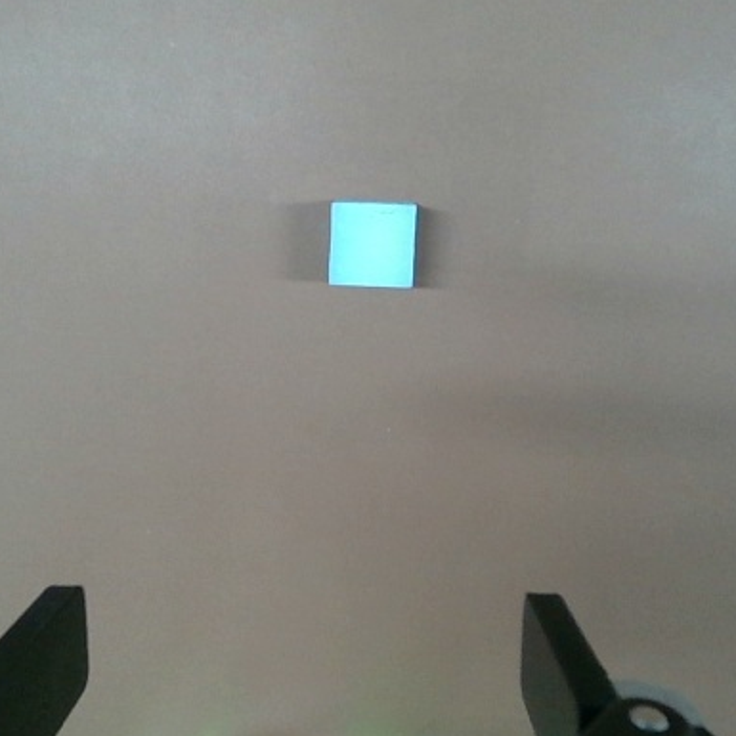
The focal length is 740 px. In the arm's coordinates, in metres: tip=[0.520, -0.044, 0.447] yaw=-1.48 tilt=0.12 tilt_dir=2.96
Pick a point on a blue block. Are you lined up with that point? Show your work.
Blue block: at (369, 232)
Going straight down, the gripper lands at: (356, 321)
Offset right in the image ≈ 0.013 m
Offset up in the image ≈ 0.075 m
Image right, in the arm's axes = (cos(yaw), sin(yaw)) = (cos(-1.48), sin(-1.48)) = (0.091, -0.996)
Image up, in the arm's axes = (-sin(yaw), cos(yaw)) = (0.996, 0.091)
Move = offset right × image right + offset up × image up = 0.013 × (0.091, -0.996) + 0.075 × (0.996, 0.091) = (0.076, -0.006) m
New position = tip + move = (0.520, -0.044) + (0.076, -0.006) = (0.596, -0.050) m
Distance to move = √(0.076² + (-0.006)²) = 0.076 m
Lined up (within 0.02 m)? 0.076 ≥ 0.02, so no
